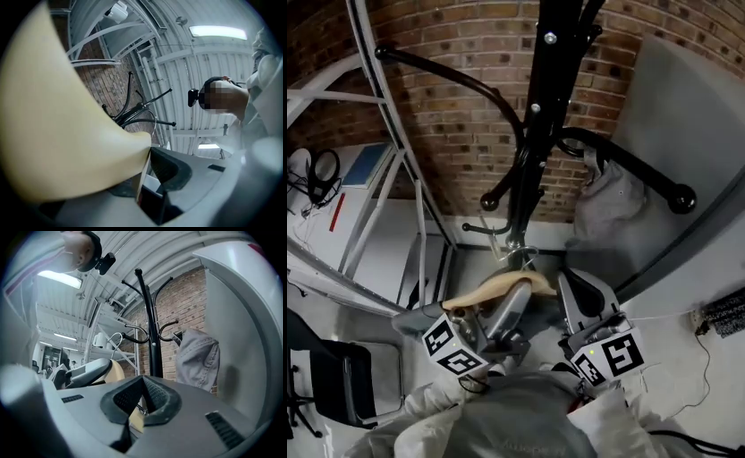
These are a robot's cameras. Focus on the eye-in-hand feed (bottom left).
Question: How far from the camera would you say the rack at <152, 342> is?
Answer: 26.8 cm

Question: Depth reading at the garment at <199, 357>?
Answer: 12.3 cm

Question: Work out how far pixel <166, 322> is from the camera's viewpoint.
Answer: 80.8 cm

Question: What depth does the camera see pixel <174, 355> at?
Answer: 66.9 cm

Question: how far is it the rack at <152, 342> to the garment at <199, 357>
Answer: 17.3 cm

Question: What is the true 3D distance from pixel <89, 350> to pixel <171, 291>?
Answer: 129.3 cm

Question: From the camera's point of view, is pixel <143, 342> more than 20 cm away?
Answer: yes

